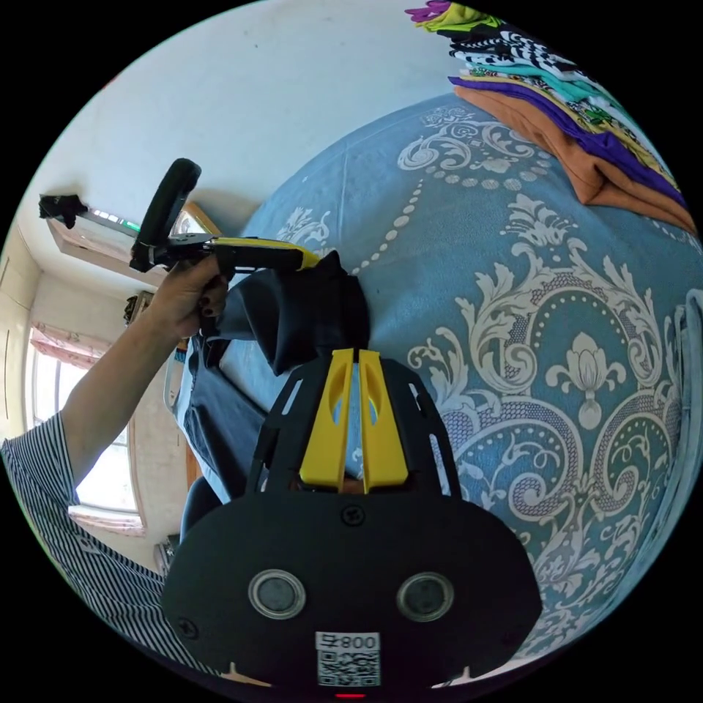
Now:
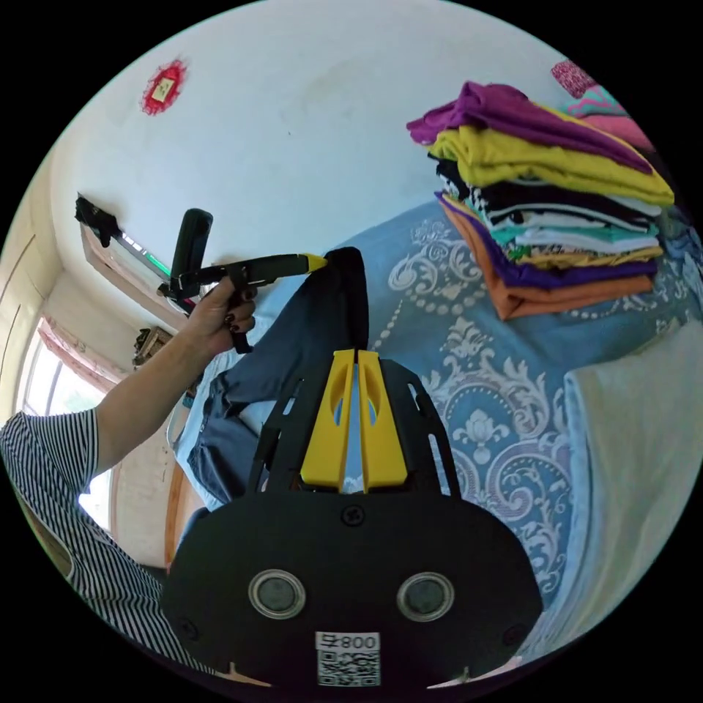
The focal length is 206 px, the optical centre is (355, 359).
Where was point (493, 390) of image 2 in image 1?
[600, 302]
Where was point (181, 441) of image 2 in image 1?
[179, 404]
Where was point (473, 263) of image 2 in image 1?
[517, 142]
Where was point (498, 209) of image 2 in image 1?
moved
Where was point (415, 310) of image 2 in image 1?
[446, 188]
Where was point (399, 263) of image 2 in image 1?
[410, 145]
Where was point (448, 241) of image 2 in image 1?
[475, 122]
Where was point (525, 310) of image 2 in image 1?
[608, 197]
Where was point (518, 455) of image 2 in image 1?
[633, 415]
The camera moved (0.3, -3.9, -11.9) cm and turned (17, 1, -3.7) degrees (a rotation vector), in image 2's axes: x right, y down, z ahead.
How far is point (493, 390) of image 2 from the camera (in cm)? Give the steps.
Match in image 1: (600, 302)
Lens distortion: too large to triangulate
Depth: about 19.7 cm
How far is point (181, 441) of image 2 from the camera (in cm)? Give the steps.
Match in image 1: (179, 404)
Lens distortion: too large to triangulate
Depth: about 77.5 cm
